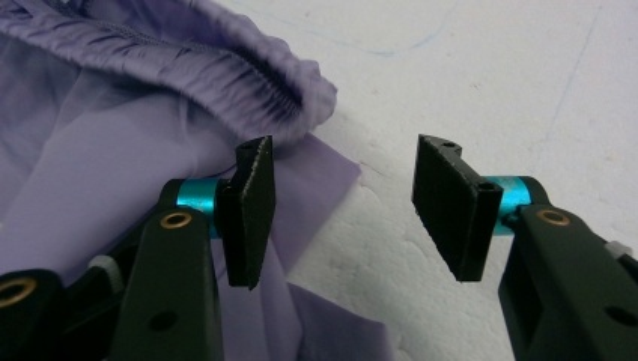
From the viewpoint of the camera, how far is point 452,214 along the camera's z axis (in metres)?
0.086

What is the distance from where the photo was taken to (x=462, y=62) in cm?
17.2

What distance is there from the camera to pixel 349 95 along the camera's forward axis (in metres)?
0.166

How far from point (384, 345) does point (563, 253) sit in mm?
69

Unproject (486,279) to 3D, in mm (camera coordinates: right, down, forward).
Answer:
(62, 37, 120)

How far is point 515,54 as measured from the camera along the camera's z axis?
172mm

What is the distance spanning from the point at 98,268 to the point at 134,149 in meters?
0.109

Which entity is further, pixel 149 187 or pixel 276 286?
pixel 149 187

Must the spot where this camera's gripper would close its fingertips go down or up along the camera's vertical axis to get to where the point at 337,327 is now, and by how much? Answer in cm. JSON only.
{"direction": "down", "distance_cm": 3.9}

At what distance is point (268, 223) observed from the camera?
0.100 meters

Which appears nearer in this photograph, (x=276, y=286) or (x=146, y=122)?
(x=276, y=286)

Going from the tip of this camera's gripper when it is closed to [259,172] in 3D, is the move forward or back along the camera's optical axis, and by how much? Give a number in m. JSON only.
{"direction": "back", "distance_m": 0.019}

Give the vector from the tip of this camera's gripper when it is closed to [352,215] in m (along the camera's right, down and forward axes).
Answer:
(0.005, 0.008, 0.023)

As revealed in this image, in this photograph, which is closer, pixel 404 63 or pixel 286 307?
pixel 286 307

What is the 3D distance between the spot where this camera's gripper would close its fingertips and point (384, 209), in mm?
31

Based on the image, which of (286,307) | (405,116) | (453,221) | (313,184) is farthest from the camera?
(405,116)

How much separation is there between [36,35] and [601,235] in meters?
0.287

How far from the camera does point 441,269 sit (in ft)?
0.404

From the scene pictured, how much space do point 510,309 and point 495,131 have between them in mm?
100

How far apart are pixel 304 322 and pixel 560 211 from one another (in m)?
0.077

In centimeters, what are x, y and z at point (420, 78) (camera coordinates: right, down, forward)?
(5.3, -5.2, 16.9)

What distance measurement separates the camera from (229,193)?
78 mm

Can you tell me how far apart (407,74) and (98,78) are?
167 mm

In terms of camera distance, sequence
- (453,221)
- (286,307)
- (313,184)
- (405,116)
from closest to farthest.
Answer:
(453,221)
(286,307)
(313,184)
(405,116)

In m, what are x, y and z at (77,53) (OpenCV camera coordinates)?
(-0.130, -0.069, 0.176)

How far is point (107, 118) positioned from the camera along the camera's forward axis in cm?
17.0

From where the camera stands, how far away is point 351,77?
0.172m
